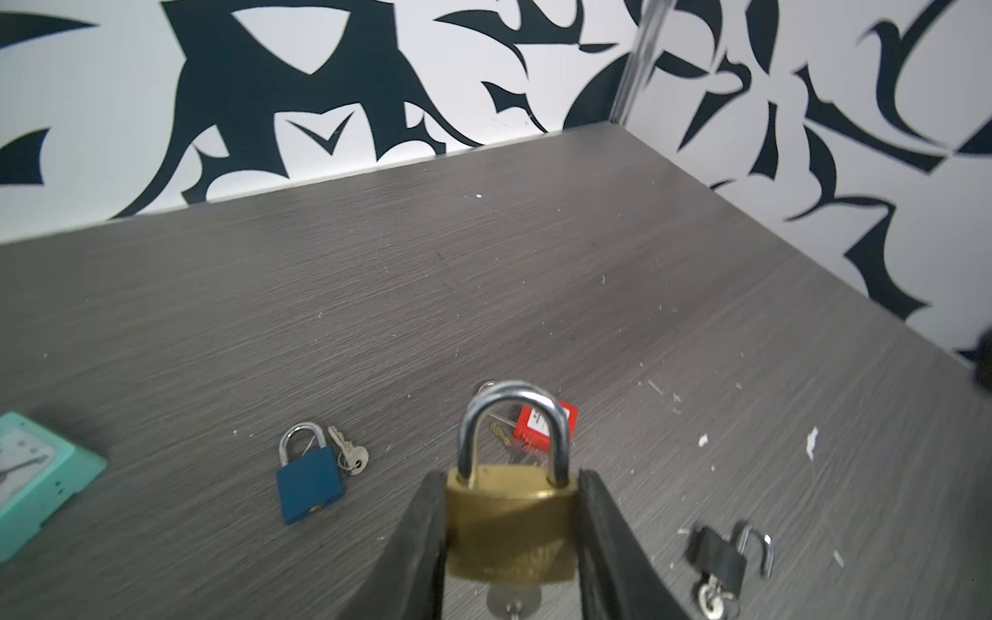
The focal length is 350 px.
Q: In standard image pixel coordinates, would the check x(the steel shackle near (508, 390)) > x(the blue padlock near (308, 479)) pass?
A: yes
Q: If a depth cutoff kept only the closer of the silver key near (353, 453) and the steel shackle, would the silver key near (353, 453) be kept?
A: no
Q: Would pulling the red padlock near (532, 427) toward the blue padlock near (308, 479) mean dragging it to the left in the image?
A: yes
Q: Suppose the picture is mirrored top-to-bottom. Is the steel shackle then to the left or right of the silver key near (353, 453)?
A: right
